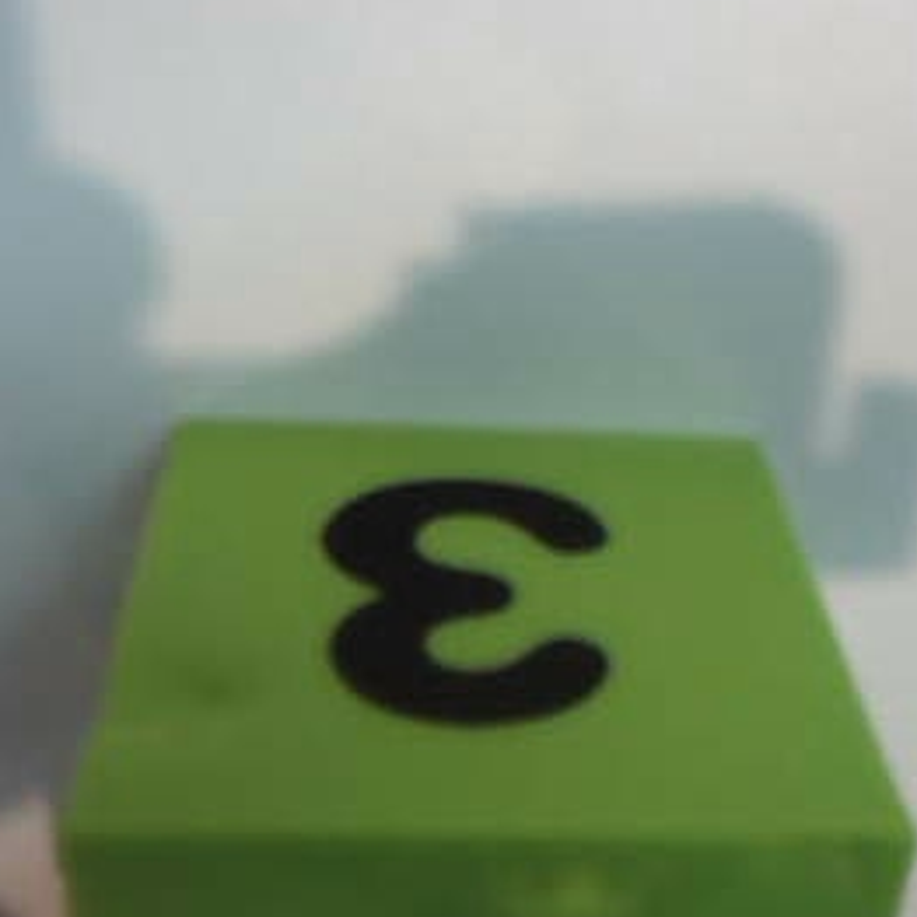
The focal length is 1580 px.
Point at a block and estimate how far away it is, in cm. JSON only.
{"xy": [491, 841], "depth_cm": 9.1}
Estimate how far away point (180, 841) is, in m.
0.090
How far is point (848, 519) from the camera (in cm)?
14.4
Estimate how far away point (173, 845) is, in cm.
9.0
